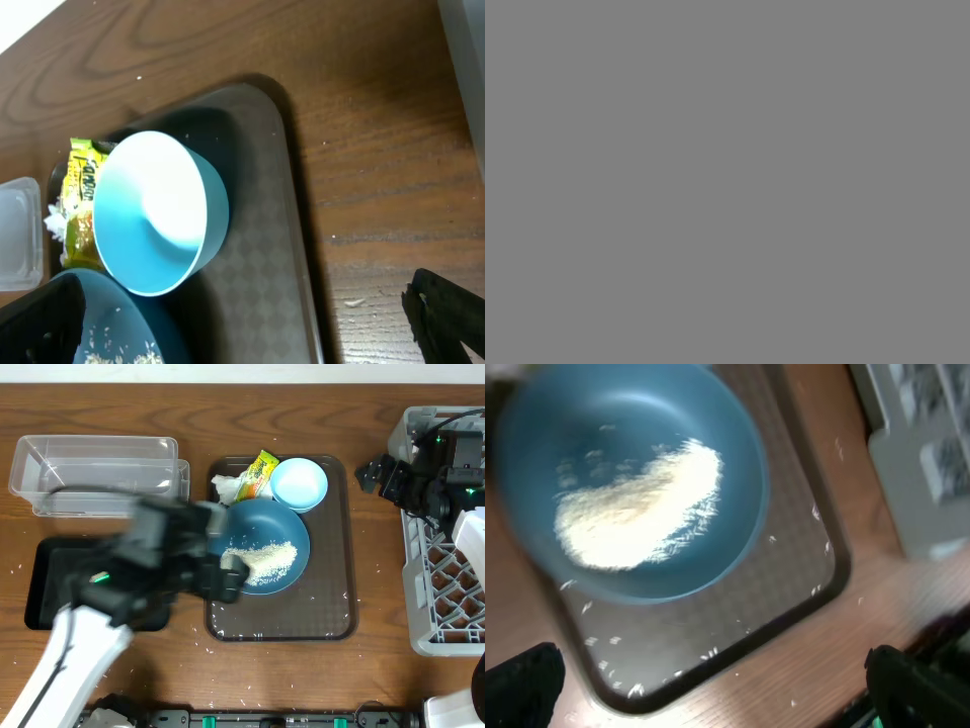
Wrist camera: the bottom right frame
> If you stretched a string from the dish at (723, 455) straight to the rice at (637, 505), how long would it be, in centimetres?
My estimate is 9.3 centimetres.
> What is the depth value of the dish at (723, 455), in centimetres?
The depth is 30.8 centimetres.
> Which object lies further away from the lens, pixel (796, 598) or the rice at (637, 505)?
Pixel (796, 598).
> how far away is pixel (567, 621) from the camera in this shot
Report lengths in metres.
Estimated at 0.258 metres.
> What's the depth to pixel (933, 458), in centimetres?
Pixel (933, 458) sits about 35.8 centimetres away.
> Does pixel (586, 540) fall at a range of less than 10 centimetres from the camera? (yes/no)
no
